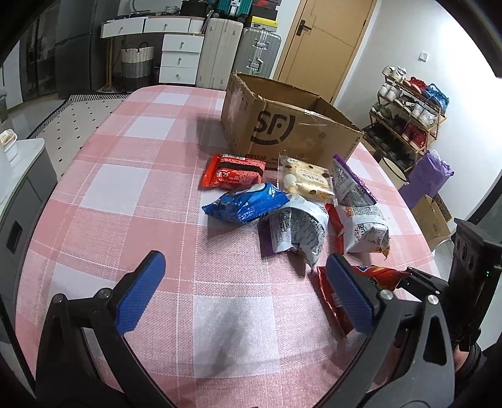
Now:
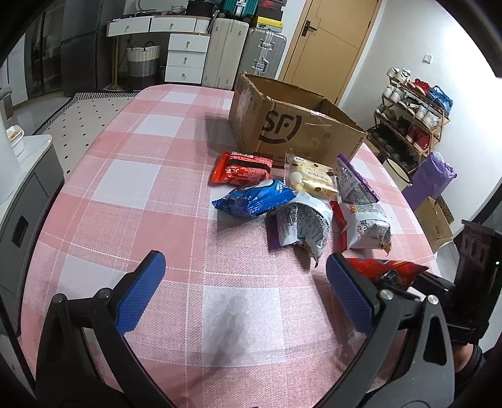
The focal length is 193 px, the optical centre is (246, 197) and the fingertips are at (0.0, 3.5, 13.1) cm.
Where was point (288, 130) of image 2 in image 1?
[281, 131]
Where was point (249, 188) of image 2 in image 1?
[240, 192]
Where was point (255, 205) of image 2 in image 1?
[246, 211]
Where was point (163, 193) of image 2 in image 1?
[152, 198]
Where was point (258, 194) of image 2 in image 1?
[249, 199]
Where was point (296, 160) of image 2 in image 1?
[290, 162]
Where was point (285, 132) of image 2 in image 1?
[278, 132]
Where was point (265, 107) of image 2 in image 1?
[257, 107]
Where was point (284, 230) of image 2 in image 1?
[277, 236]
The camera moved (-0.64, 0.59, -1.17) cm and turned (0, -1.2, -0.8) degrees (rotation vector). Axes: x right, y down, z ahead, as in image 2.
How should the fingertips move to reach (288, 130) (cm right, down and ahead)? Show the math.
Match in image 1: (281, 131)
Lens distortion: small
With the camera's turn undone = (281, 131) rotated by (0, 1.2, 0.8) degrees = (286, 131)
Shift in x = 286 - 288 = -2 px, too small to triangulate
Depth by eye ≈ 30.7 cm
Right of the camera ≈ 7.1 cm
Down from the camera ≈ -11.2 cm
Offset = (right, down, depth) - fingertips = (7.1, -11.2, 30.7) - (0.0, 3.5, 13.1) = (7.1, -14.7, 17.6) cm
Between the fingers? no
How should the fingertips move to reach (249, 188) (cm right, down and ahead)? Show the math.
Match in image 1: (240, 192)
Lens distortion: small
With the camera's turn undone = (240, 192) rotated by (0, 1.2, 0.8) degrees = (244, 192)
Shift in x = 244 - 249 = -5 px, too small to triangulate
Depth by eye ≈ 24.8 cm
Right of the camera = (x - centre x) · depth / focal length = (249 - 246) · 24.8 / 193 = 0.4 cm
Down from the camera = (y - centre y) · depth / focal length = (188 - 197) · 24.8 / 193 = -1.2 cm
Offset = (right, down, depth) - fingertips = (0.4, -1.2, 24.8) - (0.0, 3.5, 13.1) = (0.4, -4.7, 11.7) cm
Between the fingers? no
